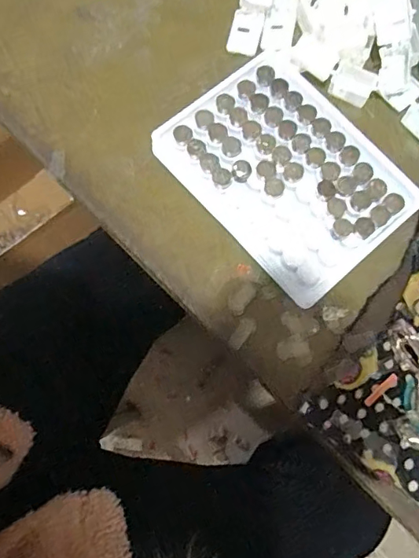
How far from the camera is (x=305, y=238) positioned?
0.264m

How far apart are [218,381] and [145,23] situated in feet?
2.336

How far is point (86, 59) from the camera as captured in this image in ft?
1.000

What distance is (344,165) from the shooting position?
0.896 ft

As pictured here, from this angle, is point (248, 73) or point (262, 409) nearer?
point (248, 73)

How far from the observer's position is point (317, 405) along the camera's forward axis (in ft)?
0.822

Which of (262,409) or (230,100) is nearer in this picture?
(230,100)

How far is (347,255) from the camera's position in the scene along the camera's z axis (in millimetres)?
266

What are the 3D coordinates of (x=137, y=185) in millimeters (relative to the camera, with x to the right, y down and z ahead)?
(-42, -55, 285)

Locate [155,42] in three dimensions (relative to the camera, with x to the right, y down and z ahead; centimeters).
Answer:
(-3.5, -15.2, 31.1)

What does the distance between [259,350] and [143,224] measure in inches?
3.84

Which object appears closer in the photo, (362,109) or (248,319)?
(248,319)

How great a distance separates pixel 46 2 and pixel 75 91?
70 millimetres

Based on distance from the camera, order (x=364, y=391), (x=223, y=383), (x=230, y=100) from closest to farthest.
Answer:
(x=364, y=391), (x=230, y=100), (x=223, y=383)

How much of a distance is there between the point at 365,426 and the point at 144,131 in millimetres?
210

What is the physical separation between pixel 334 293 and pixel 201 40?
0.181m

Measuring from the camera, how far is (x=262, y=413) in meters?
0.942

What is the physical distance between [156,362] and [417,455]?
711 mm

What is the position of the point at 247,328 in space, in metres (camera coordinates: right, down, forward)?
(0.020, 0.027, 0.262)

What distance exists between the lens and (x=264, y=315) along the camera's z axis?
266 mm

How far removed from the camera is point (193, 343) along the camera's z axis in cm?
91.6

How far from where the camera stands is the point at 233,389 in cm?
92.5

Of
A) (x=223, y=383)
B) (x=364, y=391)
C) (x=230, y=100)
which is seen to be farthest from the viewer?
(x=223, y=383)
